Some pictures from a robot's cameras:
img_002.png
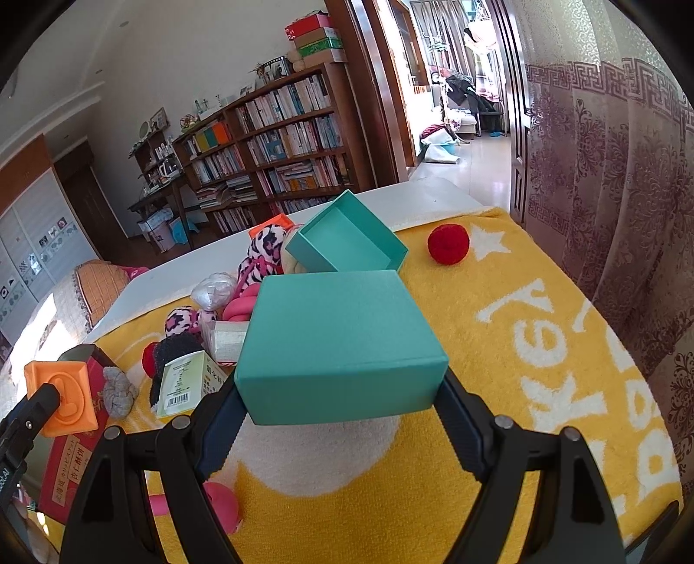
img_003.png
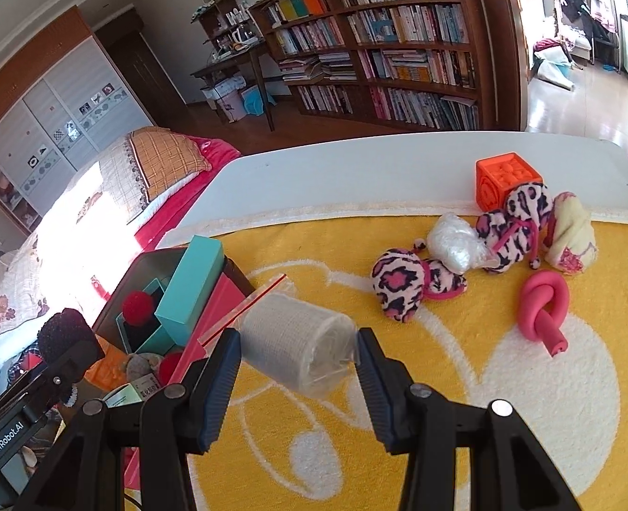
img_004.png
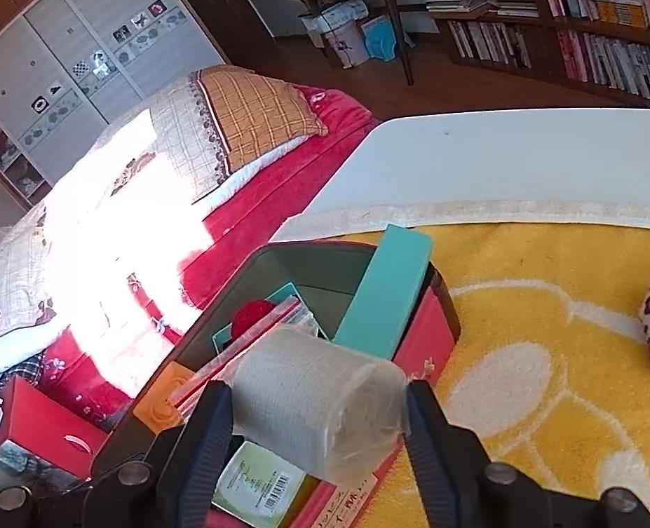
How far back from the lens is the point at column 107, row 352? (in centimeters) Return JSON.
{"value_cm": 128.6}
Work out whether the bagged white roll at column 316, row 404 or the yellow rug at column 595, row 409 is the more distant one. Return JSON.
{"value": "yellow rug"}
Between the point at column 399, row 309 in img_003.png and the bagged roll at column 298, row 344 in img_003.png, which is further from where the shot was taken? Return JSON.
{"value": "point at column 399, row 309 in img_003.png"}
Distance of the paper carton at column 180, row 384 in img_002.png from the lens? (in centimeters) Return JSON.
{"value_cm": 15.7}
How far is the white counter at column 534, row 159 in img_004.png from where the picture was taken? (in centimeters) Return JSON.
{"value_cm": 37.7}
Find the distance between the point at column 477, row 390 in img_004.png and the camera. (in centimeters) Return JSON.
{"value_cm": 24.3}
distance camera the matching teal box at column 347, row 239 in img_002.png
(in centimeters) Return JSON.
{"value_cm": 25.3}
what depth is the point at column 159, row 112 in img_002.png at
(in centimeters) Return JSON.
{"value_cm": 171.1}
